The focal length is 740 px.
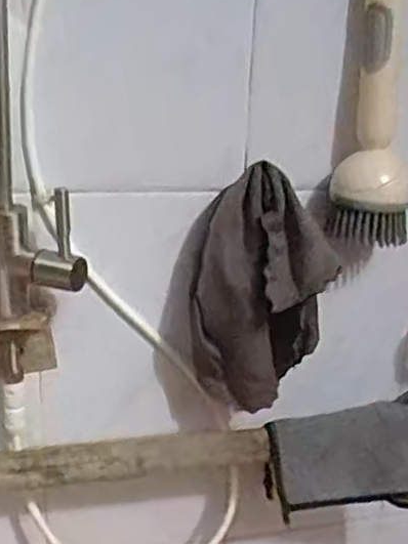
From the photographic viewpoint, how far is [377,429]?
540 millimetres

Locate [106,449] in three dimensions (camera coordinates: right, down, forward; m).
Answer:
(-0.066, 0.120, 0.505)

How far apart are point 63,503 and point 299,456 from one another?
0.195 metres

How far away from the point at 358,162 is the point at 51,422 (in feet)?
0.967

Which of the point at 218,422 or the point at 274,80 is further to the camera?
the point at 218,422

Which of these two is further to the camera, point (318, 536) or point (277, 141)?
point (318, 536)

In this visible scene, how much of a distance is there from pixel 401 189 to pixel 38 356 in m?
0.279

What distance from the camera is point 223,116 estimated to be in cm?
51.5

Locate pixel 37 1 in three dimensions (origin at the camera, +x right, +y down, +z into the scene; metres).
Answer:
(-0.101, -0.164, 0.458)

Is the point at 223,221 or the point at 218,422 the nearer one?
the point at 223,221

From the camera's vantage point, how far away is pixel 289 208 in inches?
19.19

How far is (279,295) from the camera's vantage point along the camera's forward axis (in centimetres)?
47.2

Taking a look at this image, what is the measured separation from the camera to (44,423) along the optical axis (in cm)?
55.8

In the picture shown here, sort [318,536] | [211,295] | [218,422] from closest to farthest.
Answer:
[211,295] → [218,422] → [318,536]

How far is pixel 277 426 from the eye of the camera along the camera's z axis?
54.1cm

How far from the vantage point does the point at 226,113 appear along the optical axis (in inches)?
20.23

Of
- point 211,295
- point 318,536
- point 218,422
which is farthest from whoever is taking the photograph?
point 318,536

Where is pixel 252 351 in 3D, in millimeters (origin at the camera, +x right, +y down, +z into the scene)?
(34, 55, 509)

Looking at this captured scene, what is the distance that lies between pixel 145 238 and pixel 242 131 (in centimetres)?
14.4

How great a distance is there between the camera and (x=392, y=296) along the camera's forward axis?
0.593 metres

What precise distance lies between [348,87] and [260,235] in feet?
0.407

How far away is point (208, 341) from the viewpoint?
51.2 cm

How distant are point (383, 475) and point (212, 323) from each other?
6.62 inches
